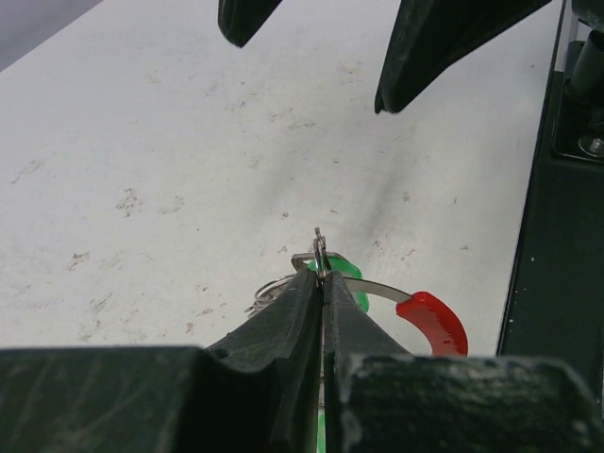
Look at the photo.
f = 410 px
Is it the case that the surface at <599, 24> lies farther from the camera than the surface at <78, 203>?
Nope
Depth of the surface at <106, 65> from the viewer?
57.8 cm
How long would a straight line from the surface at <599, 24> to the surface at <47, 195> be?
53.6 cm
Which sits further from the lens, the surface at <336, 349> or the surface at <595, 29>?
The surface at <595, 29>
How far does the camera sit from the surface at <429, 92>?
44.4 cm
